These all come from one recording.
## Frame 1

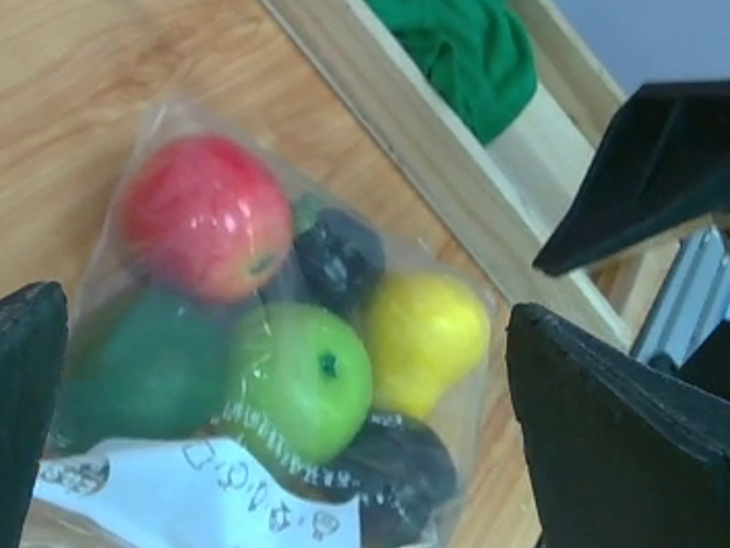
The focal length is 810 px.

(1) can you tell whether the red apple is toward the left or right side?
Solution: left
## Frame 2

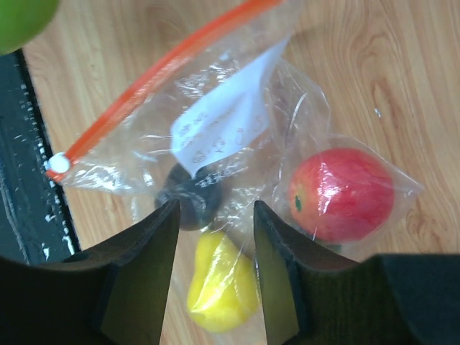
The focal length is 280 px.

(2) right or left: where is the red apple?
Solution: right
